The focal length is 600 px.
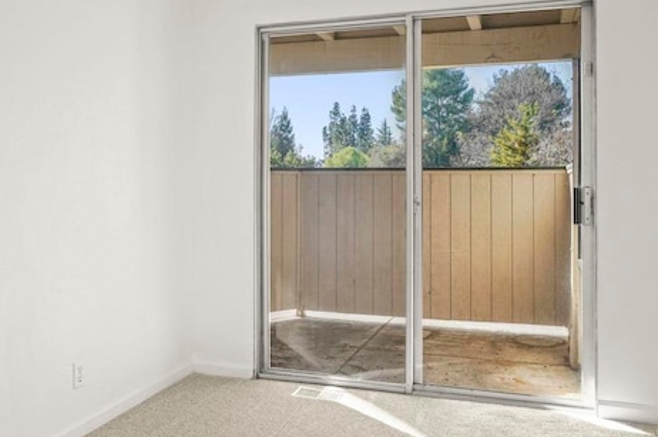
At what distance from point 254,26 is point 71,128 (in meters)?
1.34

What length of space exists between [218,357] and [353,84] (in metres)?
1.85

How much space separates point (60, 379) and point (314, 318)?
145 cm

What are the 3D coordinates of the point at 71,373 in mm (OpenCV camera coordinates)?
(-1179, 711, 2763)

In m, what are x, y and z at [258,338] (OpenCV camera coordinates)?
(-0.43, 0.73, 3.66)

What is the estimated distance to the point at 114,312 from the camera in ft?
10.0

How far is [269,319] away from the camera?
3700 mm

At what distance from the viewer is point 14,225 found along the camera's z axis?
7.95 feet

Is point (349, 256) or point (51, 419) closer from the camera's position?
point (51, 419)

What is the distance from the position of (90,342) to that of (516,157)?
2.36m

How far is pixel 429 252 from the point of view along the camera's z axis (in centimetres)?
338

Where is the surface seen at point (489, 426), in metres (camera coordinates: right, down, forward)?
(0.78, 1.01, 2.91)

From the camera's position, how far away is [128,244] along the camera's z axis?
3.16m

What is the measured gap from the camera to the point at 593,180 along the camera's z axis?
306 cm

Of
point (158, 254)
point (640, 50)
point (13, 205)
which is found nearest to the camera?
point (13, 205)

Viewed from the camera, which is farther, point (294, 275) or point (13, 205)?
point (294, 275)

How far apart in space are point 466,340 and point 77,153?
229 cm

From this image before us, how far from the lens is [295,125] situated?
360 centimetres

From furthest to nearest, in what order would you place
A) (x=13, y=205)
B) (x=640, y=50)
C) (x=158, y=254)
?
(x=158, y=254) → (x=640, y=50) → (x=13, y=205)

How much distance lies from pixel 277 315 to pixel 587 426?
1808 mm

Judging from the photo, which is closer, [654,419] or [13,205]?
[13,205]

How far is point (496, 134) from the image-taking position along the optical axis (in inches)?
127

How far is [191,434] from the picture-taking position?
2.80 meters
